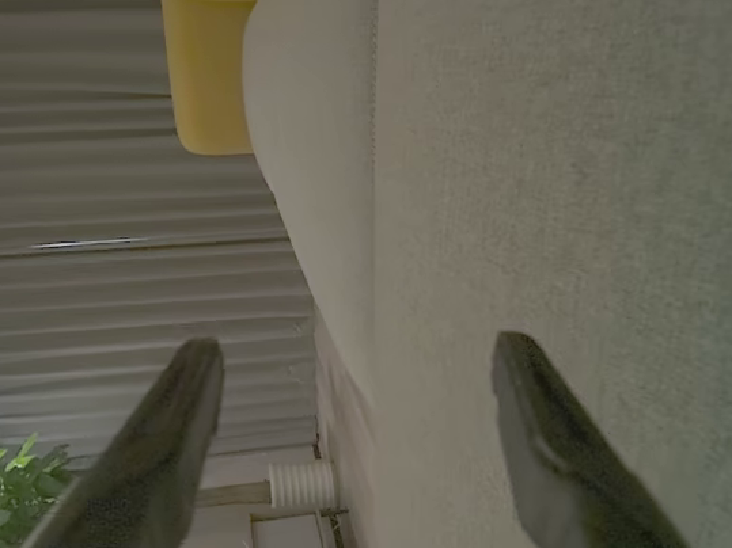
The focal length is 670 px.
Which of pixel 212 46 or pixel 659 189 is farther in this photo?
pixel 212 46

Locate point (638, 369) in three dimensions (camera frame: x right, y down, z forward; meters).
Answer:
(0.061, 0.022, 0.151)

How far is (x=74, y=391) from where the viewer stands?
3.879 metres

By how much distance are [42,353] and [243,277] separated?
4.037ft

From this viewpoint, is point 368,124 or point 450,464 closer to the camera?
point 450,464

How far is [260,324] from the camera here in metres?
4.008

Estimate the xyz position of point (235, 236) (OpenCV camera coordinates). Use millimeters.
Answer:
(-747, -211, 3826)

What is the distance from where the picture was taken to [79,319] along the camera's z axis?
377.2cm

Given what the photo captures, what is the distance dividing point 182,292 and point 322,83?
10.943 feet

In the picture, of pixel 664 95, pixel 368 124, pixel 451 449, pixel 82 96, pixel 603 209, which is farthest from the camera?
pixel 82 96

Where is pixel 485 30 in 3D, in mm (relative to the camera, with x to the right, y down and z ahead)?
(37, -76, 215)

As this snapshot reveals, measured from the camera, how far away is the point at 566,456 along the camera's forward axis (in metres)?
0.080

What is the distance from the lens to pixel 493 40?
0.686 ft

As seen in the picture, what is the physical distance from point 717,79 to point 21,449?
3.983 metres

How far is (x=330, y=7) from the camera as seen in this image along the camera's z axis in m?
0.641

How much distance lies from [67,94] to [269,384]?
1993mm

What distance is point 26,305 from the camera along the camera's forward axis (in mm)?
3687

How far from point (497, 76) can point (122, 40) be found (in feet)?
11.961

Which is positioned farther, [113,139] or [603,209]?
[113,139]

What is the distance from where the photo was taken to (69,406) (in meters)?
3.900

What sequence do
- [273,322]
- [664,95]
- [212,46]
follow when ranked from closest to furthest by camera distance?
1. [664,95]
2. [212,46]
3. [273,322]

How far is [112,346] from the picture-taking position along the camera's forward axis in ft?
12.646

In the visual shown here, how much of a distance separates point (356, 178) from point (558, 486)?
0.561m
